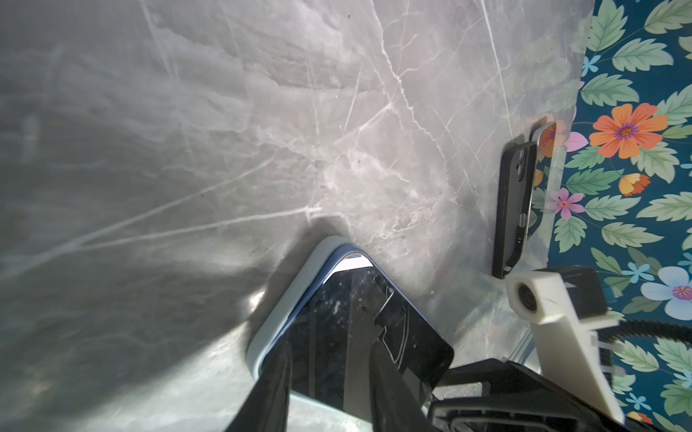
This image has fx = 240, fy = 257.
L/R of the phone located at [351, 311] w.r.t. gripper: right
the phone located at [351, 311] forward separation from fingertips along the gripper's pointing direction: 26 millimetres
